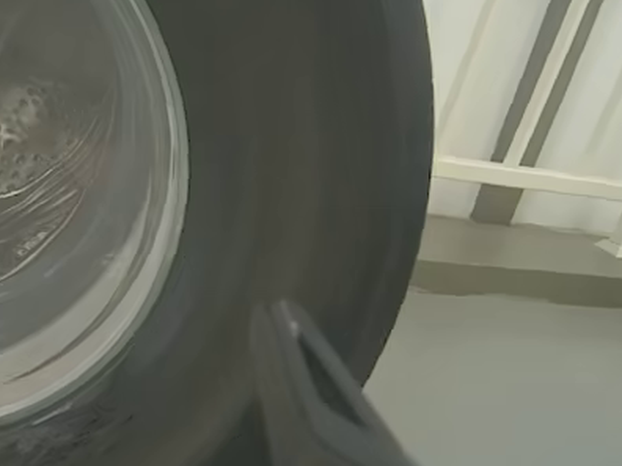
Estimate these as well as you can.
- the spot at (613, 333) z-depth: 160 cm
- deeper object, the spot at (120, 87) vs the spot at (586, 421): the spot at (586, 421)
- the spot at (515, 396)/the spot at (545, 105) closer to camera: the spot at (515, 396)
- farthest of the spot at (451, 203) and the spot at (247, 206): the spot at (451, 203)
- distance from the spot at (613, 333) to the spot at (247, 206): 140 cm
